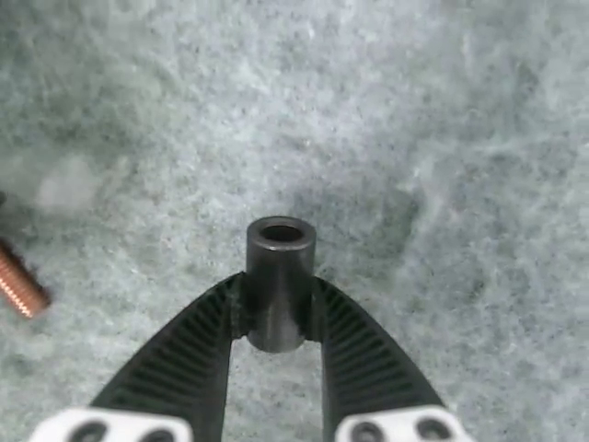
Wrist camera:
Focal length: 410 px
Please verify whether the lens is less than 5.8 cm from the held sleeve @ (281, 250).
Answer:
Nope
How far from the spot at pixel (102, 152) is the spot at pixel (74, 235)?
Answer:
2.8 cm
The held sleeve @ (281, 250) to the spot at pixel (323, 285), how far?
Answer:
2.1 cm
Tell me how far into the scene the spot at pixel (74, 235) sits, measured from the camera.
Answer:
13.4 cm
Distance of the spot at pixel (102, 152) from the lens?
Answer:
13.1 cm
